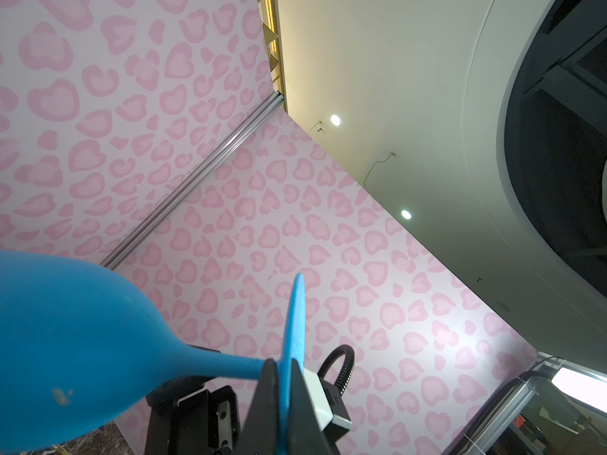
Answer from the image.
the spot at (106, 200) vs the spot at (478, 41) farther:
The spot at (478, 41)
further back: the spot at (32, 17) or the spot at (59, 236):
The spot at (59, 236)
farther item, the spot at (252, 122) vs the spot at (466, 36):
The spot at (466, 36)
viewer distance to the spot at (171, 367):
11 centimeters
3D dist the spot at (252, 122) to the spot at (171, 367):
81 centimeters
